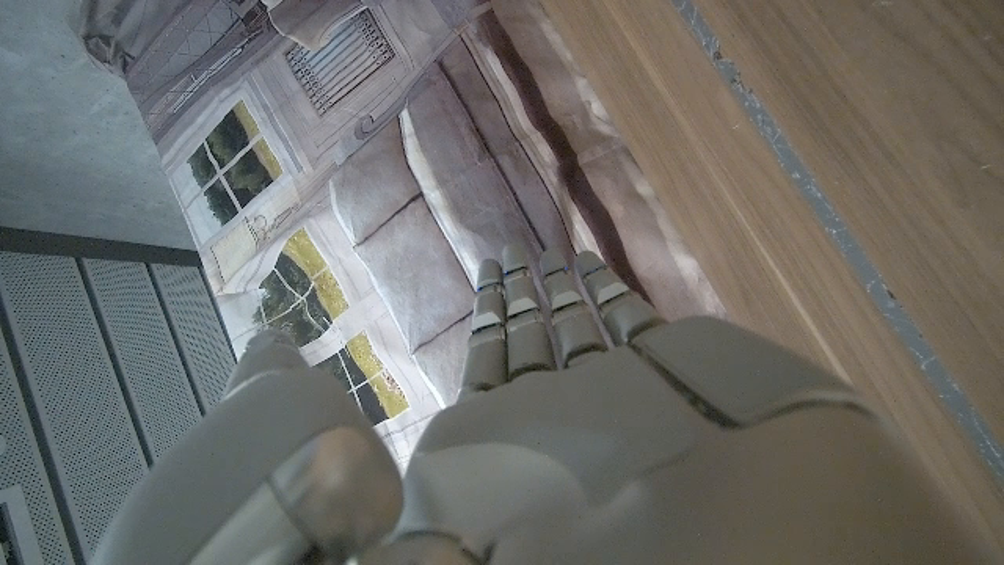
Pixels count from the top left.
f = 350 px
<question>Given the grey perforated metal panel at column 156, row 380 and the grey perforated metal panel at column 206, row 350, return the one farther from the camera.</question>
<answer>grey perforated metal panel at column 206, row 350</answer>
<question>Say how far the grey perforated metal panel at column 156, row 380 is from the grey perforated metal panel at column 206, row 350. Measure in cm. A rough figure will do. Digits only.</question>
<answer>20</answer>
